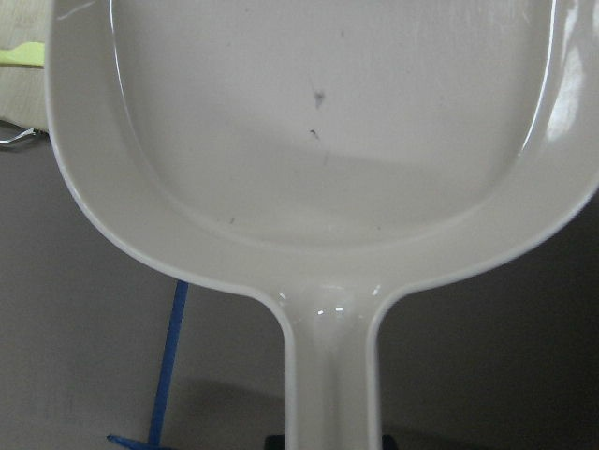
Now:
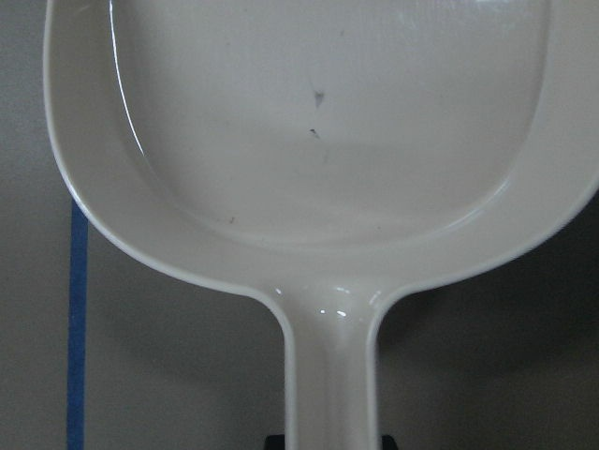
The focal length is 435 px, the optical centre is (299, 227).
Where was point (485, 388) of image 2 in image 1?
[444, 318]
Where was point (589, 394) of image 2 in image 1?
[508, 334]
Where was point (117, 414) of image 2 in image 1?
[208, 291]
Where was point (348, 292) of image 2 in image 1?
moved
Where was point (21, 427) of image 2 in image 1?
[145, 287]
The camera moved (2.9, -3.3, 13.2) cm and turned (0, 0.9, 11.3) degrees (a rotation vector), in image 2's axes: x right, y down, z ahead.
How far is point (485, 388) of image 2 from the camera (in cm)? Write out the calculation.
Match in image 1: (444, 318)
Lens distortion: small
Without the rotation = (444, 318) rotated by (0, -0.9, -11.3) degrees = (451, 288)
Parallax in y = 288 − 388 = -100 px
Pixels from centre = 288 − 227 = 61 px
Depth = (focal length × move down − pixels from centre × move ahead) / parallax = (435 × (-3.3) − 61 × 13.2) / (-100) = (-1435.5 − 805.2) / (-100) = -2240.7 / (-100) = 22.4 cm
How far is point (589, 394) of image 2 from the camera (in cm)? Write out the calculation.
Match in image 1: (508, 334)
Lens distortion: small
Without the rotation = (508, 334) rotated by (0, -0.9, -11.3) degrees = (516, 291)
Parallax in y = 291 − 394 = -103 px
Pixels from centre = 291 − 227 = 64 px
Depth = (focal length × move down − pixels from centre × move ahead) / parallax = (435 × (-3.3) − 64 × 13.2) / (-103) = (-1435.5 − 844.8) / (-103) = -2280.3 / (-103) = 22.1 cm
